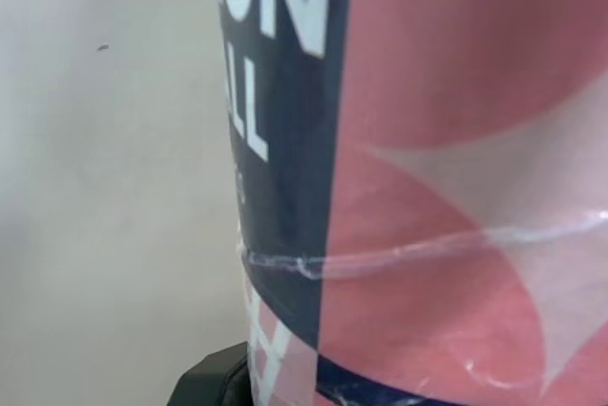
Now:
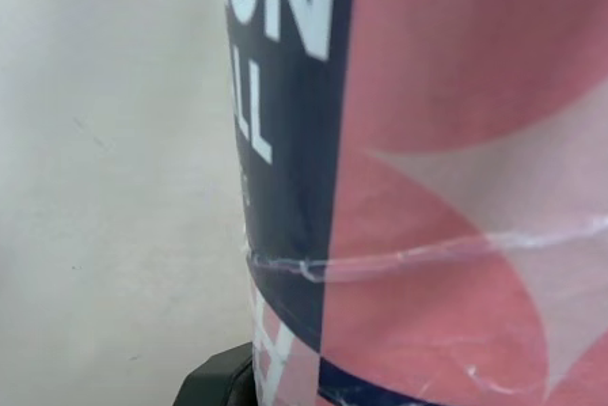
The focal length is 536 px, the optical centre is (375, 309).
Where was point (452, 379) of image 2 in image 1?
moved
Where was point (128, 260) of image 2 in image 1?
[222, 214]
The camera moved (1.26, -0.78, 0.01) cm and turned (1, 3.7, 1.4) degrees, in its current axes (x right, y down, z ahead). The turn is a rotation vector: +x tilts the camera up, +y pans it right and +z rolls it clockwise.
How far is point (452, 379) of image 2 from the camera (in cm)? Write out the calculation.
In image 1: it moved, so can't triangulate
Depth by eye ≈ 5.4 cm
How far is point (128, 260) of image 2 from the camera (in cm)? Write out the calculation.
In image 1: (222, 214)
Lens distortion: small
Corrected for the turn = (222, 214) rotated by (-1, -3.7, -1.4) degrees = (182, 226)
Shift in x = 182 - 128 = 54 px
Pixels from centre = 182 - 375 = -193 px
Depth = (focal length · move right - pixels from centre · move ahead) / shift = (536 · 1.26 - (-193) · 0.01) / 54 = (675.36 - (-1.93)) / 54 = 677.29 / 54 = 12.5 cm
